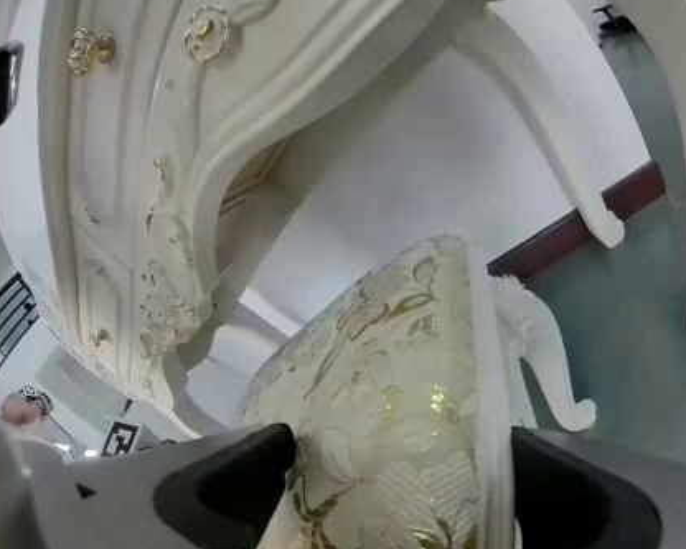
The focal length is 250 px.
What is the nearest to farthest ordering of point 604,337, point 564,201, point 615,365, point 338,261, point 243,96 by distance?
point 243,96 < point 615,365 < point 604,337 < point 564,201 < point 338,261

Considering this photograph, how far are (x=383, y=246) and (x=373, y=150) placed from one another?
0.780 ft

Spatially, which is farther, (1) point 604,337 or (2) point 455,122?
(2) point 455,122

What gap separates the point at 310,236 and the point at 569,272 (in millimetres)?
659

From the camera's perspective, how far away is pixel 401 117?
458mm

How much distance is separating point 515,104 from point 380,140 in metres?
0.280

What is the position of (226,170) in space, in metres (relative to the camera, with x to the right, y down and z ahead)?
(-0.084, -0.074, 0.173)

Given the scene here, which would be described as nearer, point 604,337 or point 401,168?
point 604,337

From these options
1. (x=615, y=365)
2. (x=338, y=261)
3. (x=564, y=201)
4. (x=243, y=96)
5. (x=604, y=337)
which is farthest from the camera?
(x=338, y=261)

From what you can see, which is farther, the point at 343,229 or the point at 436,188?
the point at 343,229

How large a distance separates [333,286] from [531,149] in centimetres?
62.8

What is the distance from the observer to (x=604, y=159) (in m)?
0.330

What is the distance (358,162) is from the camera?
0.535 meters

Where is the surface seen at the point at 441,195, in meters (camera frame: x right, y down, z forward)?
(0.213, -0.183, 0.526)

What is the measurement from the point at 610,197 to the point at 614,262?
0.523 ft

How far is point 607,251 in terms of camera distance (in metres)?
0.368

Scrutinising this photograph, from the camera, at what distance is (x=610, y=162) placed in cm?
32.9

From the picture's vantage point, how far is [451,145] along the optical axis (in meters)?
0.460

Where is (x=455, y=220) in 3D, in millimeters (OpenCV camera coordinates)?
(260, -134, 546)

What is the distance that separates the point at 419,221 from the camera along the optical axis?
0.578m

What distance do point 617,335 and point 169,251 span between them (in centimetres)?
63.2

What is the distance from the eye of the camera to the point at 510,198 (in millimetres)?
474

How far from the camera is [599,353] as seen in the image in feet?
0.912
